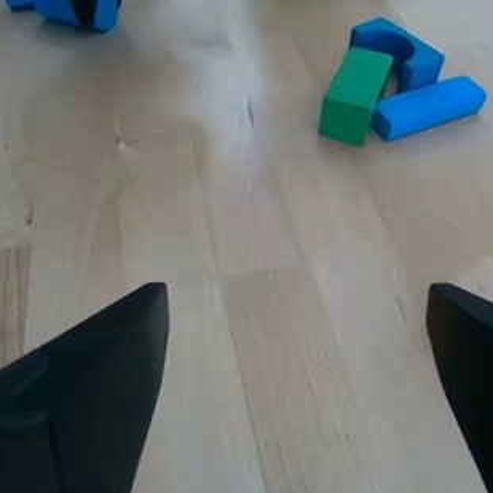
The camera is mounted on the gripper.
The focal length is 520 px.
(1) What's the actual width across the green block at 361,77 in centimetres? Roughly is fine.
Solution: 3
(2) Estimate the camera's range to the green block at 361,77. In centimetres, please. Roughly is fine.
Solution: 32
